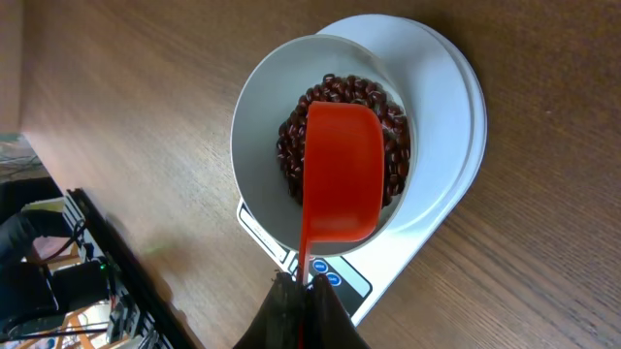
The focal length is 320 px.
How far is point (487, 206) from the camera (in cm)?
20.0
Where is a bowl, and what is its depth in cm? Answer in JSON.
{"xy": [313, 56], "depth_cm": 18.5}
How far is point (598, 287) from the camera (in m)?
0.173
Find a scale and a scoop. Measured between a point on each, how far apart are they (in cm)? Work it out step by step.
Scale: pixel (432, 72), depth ~ 17.5 cm
Scoop: pixel (343, 153), depth ~ 10.0 cm
Gap across the image ~ 7.7 cm
Depth gap = 17.5 - 10.0 = 7.5 cm
Distance = sqrt(gap across the image**2 + depth gap**2) = sqrt(7.7**2 + 7.5**2) = 10.7 cm
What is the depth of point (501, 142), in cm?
19.3
